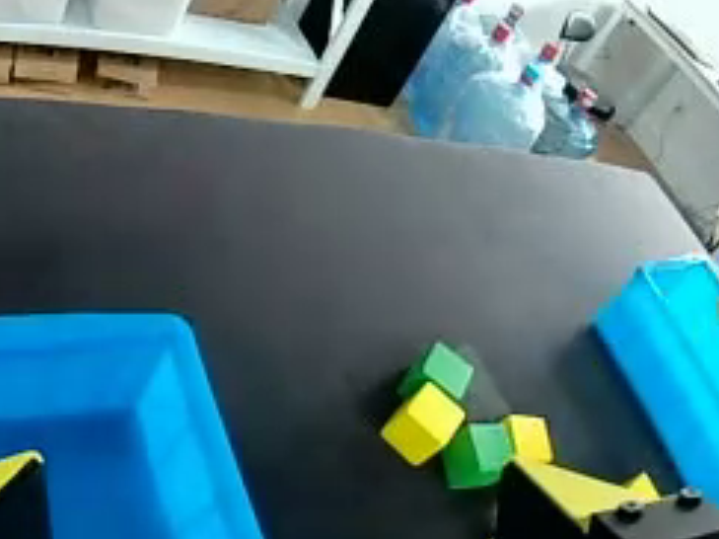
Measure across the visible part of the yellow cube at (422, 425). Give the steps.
Physical size ≈ 4.3 cm
Edge pixels: (397, 451), (452, 397)
Apparent size = sqrt((452 - 397)^2 + (451 - 397)^2) = 77 px
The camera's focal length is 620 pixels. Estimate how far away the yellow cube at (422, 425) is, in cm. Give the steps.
Depth = focal length * physical size / apparent size = 620 * 4.3 / 77 = 34.6 cm
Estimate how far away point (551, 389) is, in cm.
42.2
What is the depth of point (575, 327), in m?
0.49
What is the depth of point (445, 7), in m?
1.81
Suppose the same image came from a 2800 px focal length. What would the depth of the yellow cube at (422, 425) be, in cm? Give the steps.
Depth = focal length * physical size / apparent size = 2800 * 4.3 / 77 = 156.4 cm
